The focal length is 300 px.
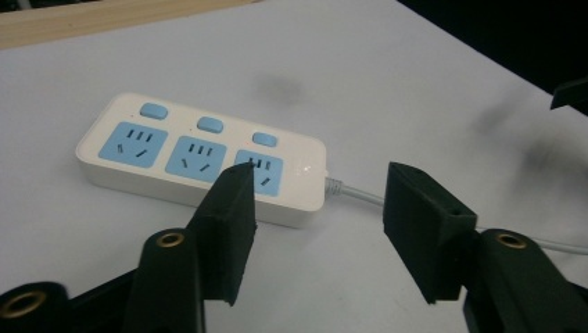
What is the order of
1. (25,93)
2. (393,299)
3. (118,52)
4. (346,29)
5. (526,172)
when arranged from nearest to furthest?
(393,299), (25,93), (118,52), (526,172), (346,29)

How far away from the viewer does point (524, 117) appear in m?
0.413

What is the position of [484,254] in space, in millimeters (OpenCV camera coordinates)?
(42, 19, 66)

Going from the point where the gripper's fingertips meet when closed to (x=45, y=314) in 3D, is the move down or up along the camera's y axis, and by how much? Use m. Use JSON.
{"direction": "down", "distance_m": 0.018}

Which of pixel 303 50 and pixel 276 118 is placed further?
pixel 303 50

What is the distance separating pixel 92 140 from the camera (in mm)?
196

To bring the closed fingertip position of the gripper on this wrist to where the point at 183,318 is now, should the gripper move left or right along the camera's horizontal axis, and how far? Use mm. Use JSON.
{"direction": "left", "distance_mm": 27}

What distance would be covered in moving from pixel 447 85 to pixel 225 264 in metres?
0.432

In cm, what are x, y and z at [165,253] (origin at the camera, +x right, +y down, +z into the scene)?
(-2.7, 1.8, 6.3)

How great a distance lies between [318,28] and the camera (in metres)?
0.421

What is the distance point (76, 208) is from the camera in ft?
0.650

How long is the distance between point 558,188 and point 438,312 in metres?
0.242

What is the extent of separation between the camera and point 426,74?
1.373ft

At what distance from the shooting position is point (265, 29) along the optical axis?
1.269ft

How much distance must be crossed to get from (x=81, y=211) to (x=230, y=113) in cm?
14.3

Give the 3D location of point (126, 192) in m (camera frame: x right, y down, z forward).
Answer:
(-0.117, 0.018, 0.210)

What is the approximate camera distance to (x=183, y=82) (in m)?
0.294

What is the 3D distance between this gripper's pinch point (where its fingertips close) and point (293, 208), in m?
0.095

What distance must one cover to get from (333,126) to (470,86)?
0.839ft

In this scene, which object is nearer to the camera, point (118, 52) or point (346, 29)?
point (118, 52)

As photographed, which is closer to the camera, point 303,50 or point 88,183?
point 88,183

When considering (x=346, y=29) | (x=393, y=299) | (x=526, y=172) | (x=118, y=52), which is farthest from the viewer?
(x=346, y=29)

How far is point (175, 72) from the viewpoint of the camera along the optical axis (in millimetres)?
299

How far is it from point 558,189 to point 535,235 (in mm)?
92

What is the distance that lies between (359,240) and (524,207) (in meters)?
0.197

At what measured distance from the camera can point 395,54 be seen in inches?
16.92

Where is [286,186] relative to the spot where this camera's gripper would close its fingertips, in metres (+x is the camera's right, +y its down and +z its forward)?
(-0.015, 0.007, 0.101)
